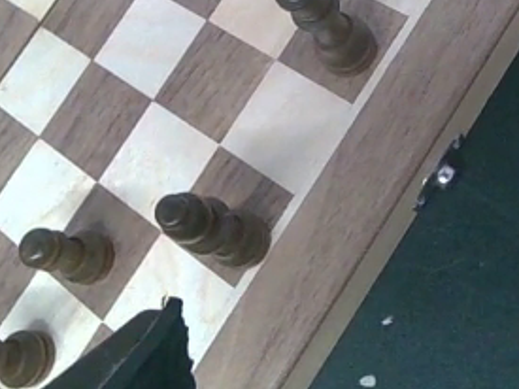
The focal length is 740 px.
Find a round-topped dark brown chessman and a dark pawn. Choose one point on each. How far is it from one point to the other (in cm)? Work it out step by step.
Round-topped dark brown chessman: at (82, 259), depth ~ 20.9 cm
Dark pawn: at (346, 48), depth ~ 20.5 cm
Offset across the image ~ 9.6 cm
Depth offset = 20.9 - 20.5 = 0.4 cm
Straight-line distance = sqrt(offset across the image**2 + depth offset**2) = sqrt(9.6**2 + 0.4**2) = 9.6 cm
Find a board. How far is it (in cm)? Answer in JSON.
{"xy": [95, 57], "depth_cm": 24.6}
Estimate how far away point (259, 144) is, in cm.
21.8
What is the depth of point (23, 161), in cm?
24.1
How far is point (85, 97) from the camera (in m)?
0.24
